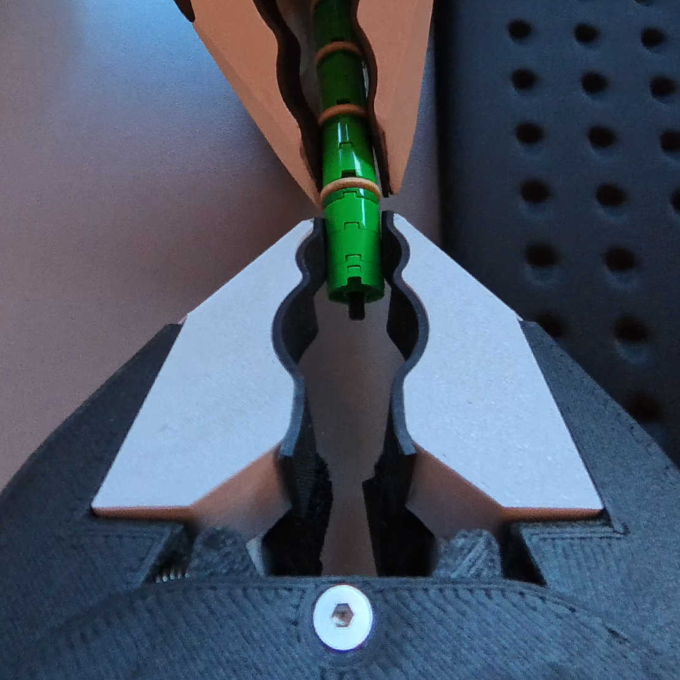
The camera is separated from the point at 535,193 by 15 cm.
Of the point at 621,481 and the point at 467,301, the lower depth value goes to the point at 621,481.
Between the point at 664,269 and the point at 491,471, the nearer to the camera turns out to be the point at 491,471.
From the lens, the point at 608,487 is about 7 cm away.
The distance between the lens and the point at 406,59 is 13 cm.
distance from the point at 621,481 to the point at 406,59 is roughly 12 cm
